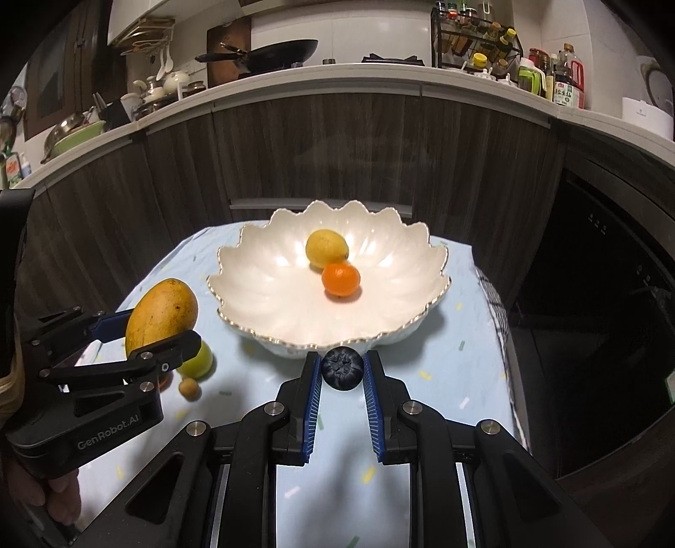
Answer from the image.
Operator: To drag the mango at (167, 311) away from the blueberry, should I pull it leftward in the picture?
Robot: yes
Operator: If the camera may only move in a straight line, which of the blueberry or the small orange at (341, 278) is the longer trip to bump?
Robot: the small orange
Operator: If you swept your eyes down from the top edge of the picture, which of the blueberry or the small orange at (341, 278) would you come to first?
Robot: the small orange
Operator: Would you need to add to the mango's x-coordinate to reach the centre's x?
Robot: yes
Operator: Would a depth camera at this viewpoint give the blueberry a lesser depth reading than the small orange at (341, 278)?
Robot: yes
